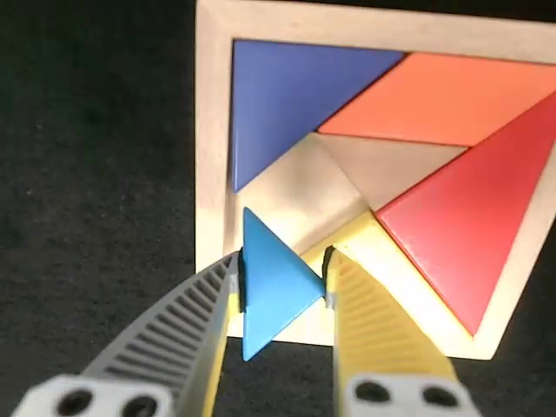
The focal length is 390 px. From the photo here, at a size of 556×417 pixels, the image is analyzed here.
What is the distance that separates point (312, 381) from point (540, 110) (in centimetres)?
13.9

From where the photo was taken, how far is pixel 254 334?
0.395 ft

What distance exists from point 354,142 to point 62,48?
9.8 cm

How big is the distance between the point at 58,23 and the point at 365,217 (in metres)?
0.118

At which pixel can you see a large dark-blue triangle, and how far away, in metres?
(287,96), 0.122 metres

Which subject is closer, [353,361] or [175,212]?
[353,361]

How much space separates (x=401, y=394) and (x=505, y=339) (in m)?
0.120

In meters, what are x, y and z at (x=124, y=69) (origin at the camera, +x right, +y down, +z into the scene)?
(-0.047, -0.043, 0.129)

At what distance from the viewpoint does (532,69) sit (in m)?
0.115

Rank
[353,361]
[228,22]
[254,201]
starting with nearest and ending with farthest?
[353,361], [228,22], [254,201]

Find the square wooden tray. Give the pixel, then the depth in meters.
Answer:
(214, 131), 0.127 meters

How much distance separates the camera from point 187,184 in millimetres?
144

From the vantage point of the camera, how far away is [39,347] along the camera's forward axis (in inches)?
7.09

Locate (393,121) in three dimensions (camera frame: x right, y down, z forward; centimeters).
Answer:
(3.9, -2.6, 12.4)

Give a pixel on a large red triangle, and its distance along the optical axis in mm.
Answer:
(468,234), 138 mm

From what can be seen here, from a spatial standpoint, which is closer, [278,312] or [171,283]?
[278,312]

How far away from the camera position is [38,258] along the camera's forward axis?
0.161 meters

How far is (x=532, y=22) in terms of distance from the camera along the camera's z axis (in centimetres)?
11.6

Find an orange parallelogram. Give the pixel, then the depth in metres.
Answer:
(452, 96), 0.120 metres

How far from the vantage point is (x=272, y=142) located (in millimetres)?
128

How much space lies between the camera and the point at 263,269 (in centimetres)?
12.0
